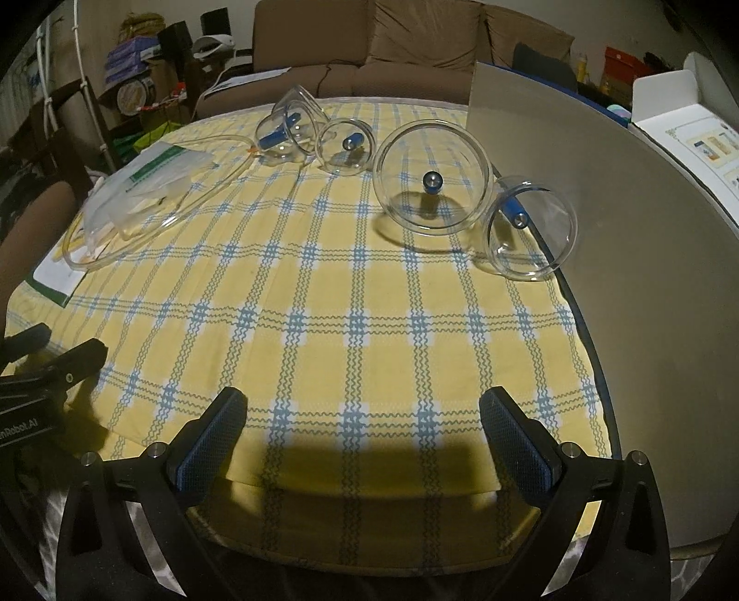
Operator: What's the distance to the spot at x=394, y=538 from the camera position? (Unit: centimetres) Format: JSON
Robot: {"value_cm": 7.6}
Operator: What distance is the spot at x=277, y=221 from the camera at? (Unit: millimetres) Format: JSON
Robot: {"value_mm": 180}
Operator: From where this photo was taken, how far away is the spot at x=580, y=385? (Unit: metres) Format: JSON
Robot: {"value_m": 0.107}
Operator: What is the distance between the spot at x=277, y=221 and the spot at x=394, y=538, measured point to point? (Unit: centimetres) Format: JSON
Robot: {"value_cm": 18.8}
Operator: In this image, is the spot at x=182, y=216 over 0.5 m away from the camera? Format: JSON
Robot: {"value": false}
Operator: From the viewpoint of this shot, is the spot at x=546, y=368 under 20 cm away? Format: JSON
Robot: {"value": true}
